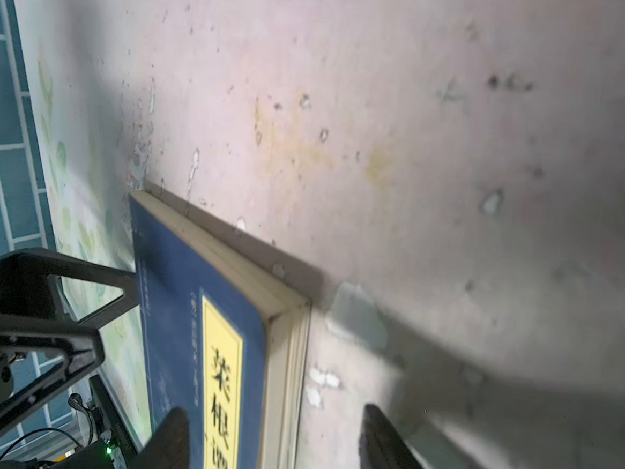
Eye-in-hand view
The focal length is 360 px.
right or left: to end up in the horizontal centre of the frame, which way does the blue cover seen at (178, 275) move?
Right.
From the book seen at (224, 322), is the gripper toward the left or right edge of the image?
Right.
